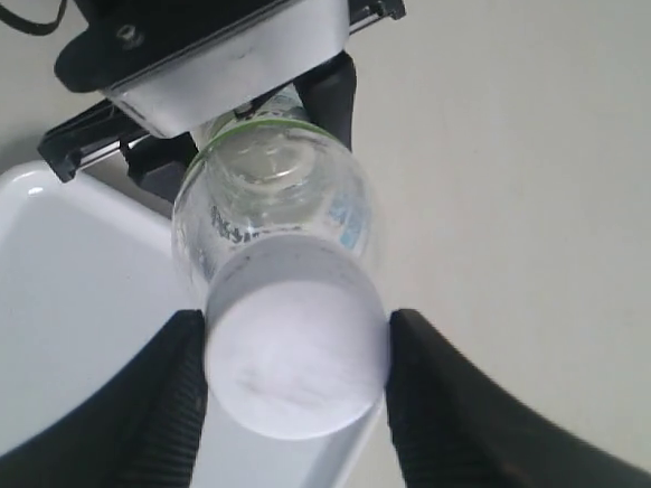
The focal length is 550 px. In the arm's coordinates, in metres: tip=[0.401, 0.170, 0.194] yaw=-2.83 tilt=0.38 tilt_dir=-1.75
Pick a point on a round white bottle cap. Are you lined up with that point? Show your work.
Round white bottle cap: at (293, 355)
Going straight down, the gripper lands at: (220, 245)
Offset right in the image ~ -0.007 m (measured in the arm's xy plane; from this camera angle, the point appears right of the landing spot)
Offset up in the image ~ 0.008 m (measured in the arm's xy plane; from this camera angle, the point appears below the landing spot)
Image right, in the arm's axes = (cos(yaw), sin(yaw)) = (cos(-2.83), sin(-2.83)) = (-0.952, -0.307)
Image up, in the arm's axes = (-sin(yaw), cos(yaw)) = (0.307, -0.952)
Move = offset right * image right + offset up * image up = -0.007 * (-0.952, -0.307) + 0.008 * (0.307, -0.952) = (0.009, -0.005) m
Goal = tip + move = (0.401, 0.170) + (0.009, -0.005) = (0.410, 0.165) m
Length of the move = sqrt(0.009**2 + (-0.005)**2) = 0.010 m
Lined up (within 0.02 m)? 0.010 < 0.02, so yes
